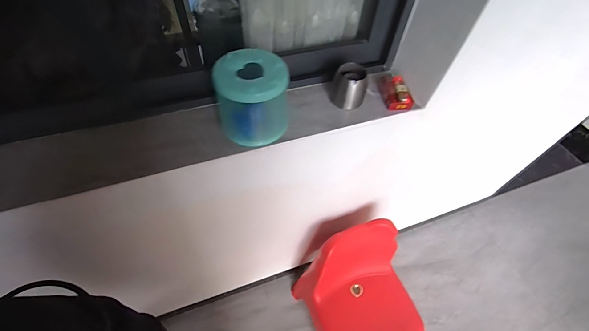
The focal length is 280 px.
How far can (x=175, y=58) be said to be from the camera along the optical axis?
1238mm

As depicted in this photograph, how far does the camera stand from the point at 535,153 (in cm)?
123.8

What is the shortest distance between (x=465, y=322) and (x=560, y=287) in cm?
56.1

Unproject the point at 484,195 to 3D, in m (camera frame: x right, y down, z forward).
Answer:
(0.981, 0.158, 1.480)

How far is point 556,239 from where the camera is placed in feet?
5.127

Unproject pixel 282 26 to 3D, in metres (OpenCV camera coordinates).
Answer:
(-0.027, -0.303, 0.623)

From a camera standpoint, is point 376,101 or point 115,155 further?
point 376,101

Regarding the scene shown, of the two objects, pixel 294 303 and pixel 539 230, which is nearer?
pixel 294 303

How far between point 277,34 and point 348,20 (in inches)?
7.37

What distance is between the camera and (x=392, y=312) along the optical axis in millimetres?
949

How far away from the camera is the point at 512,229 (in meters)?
1.546

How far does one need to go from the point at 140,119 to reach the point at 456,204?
57.02 inches

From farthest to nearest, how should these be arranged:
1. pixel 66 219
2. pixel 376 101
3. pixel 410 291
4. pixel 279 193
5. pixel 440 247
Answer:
pixel 440 247 → pixel 410 291 → pixel 279 193 → pixel 376 101 → pixel 66 219

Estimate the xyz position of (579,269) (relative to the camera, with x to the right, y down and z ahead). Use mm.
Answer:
(1400, 513, 1407)

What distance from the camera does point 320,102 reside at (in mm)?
660

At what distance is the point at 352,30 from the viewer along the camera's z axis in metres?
0.704

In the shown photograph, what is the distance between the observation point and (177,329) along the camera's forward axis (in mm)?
1217

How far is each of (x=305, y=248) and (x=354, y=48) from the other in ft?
2.515

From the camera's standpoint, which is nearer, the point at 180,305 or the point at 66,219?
the point at 66,219

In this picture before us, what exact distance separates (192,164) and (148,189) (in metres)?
0.100

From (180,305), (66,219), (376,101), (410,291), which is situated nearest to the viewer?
(66,219)

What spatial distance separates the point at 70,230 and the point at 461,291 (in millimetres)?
1514

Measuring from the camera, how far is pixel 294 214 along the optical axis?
0.886 meters
